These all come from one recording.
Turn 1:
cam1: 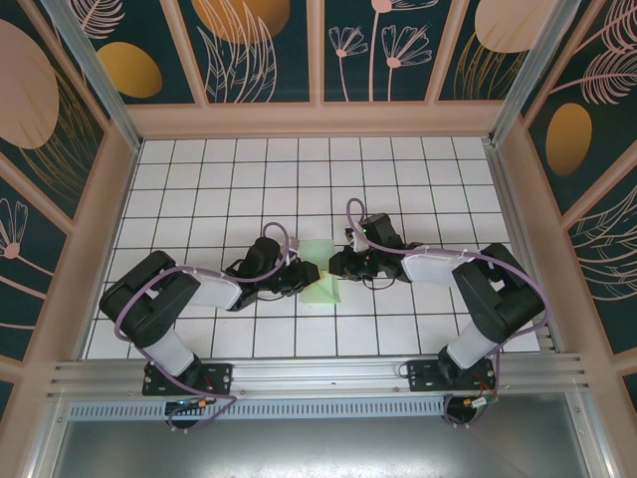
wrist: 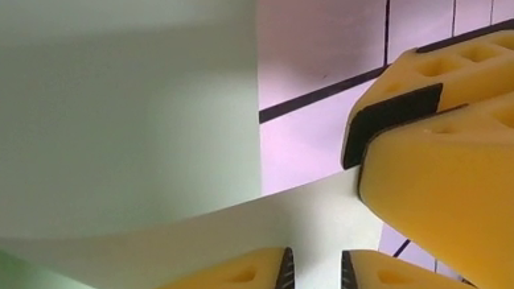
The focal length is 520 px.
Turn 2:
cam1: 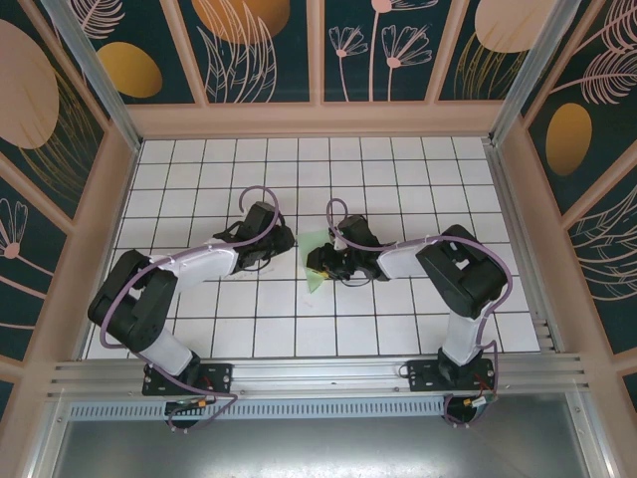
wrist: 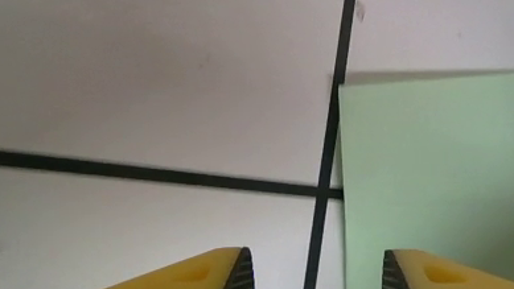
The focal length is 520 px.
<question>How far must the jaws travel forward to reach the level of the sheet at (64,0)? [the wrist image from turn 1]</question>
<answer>Around 20 millimeters to go.</answer>
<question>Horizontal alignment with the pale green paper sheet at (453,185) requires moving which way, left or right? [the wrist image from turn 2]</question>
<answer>right</answer>
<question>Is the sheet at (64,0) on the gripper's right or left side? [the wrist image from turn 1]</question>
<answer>Left for the sheet at (64,0).</answer>
